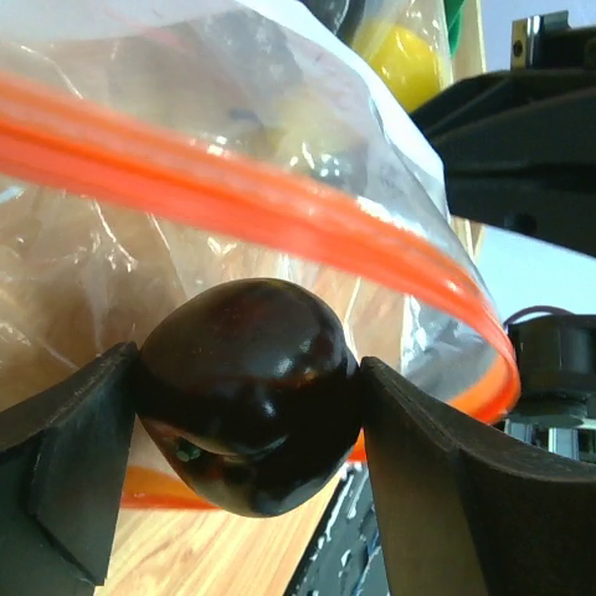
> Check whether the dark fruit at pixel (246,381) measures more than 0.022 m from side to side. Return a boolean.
True
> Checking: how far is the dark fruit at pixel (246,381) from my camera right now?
11 cm.
